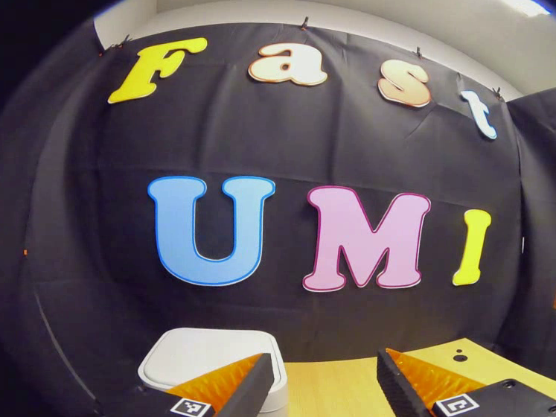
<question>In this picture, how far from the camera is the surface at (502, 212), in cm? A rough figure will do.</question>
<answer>59 cm</answer>
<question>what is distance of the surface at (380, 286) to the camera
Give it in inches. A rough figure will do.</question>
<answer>23 in</answer>
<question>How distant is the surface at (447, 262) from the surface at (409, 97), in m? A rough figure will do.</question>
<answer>0.64 m</answer>
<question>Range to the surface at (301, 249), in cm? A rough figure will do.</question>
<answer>60 cm</answer>
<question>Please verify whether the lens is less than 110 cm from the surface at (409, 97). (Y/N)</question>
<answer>Y</answer>
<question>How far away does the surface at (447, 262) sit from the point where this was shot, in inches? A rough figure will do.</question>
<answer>23 in</answer>
